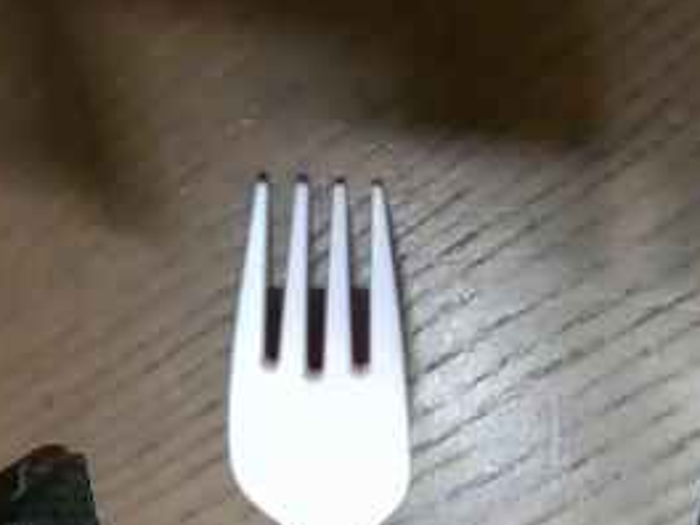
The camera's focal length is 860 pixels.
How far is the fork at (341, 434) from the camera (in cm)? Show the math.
Physical span ≈ 2.5 cm
Edge pixels: (229, 434), (407, 434)
Span in the image = 407 - 229 = 178 px
Depth = focal length × physical span / span in the image = 860 × 2.5 / 178 = 12.1 cm
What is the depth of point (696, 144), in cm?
11.0
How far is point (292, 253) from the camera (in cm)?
11.7
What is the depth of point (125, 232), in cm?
12.1
